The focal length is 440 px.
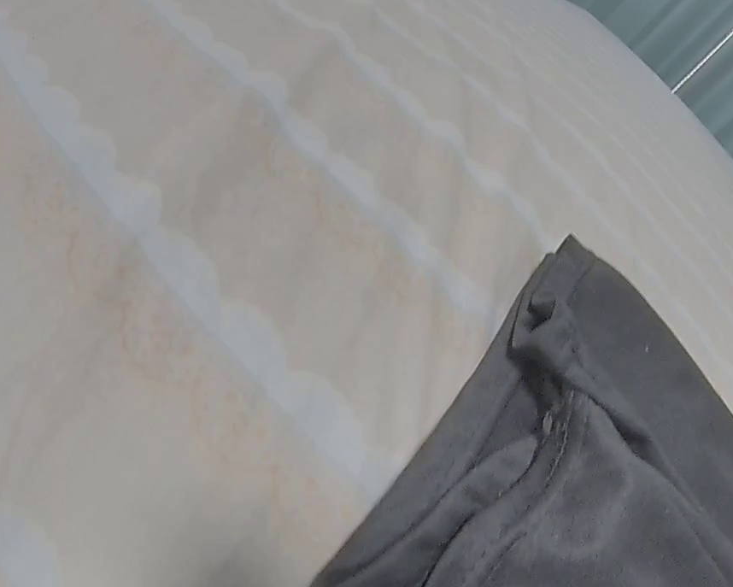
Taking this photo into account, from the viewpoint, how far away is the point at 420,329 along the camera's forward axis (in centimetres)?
14.3

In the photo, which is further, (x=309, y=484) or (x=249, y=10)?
(x=249, y=10)

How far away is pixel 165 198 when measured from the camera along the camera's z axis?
0.134 m

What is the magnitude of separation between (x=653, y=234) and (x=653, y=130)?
0.315 m

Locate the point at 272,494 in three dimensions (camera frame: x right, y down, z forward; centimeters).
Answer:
(-2.3, 4.5, 9.5)

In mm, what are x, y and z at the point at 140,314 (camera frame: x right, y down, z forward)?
(-58, 3, 110)

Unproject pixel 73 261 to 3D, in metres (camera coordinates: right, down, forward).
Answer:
(-0.078, -0.011, 0.111)

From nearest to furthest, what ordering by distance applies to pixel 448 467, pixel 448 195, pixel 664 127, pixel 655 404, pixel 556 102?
1. pixel 448 467
2. pixel 655 404
3. pixel 448 195
4. pixel 556 102
5. pixel 664 127

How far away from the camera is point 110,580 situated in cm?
7.3

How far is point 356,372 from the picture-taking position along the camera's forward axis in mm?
123

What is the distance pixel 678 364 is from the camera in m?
0.173

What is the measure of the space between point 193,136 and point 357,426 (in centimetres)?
11.5

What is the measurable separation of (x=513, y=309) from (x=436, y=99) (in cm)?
14.6

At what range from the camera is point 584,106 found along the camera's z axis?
1.280 feet

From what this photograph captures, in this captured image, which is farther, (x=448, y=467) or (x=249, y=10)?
(x=249, y=10)

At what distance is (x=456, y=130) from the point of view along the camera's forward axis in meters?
0.238

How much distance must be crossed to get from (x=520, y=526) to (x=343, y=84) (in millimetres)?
210

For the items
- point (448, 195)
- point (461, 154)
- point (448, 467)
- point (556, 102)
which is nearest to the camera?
point (448, 467)

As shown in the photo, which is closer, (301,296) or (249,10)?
(301,296)

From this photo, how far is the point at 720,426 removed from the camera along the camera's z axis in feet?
0.531

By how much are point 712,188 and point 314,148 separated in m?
0.596

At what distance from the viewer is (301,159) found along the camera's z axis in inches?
6.79

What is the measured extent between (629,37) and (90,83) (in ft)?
5.399
